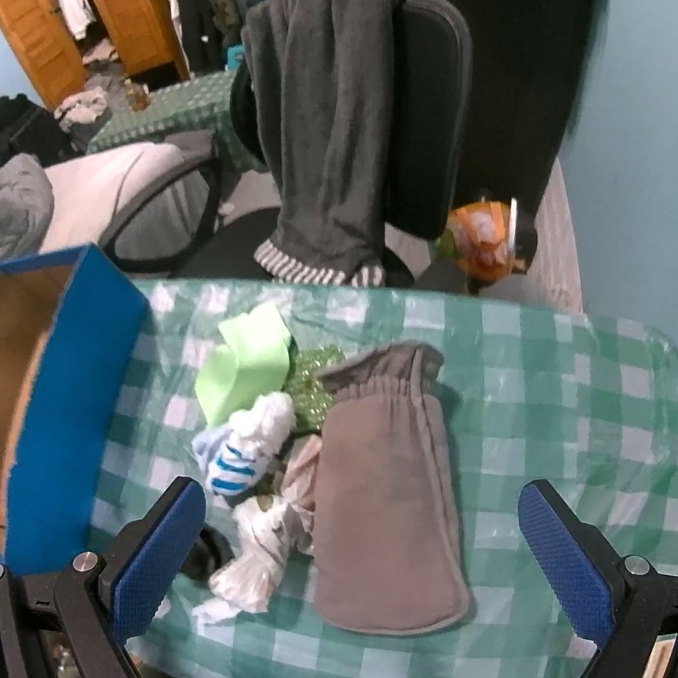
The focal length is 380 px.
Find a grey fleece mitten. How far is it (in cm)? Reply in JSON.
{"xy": [385, 535], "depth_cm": 22.9}
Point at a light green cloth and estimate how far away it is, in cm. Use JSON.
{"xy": [245, 368], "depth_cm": 27.4}
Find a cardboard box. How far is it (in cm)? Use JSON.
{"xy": [39, 368], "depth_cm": 22.5}
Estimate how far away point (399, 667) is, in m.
0.23
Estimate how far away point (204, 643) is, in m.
0.24
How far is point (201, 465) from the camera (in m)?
0.27
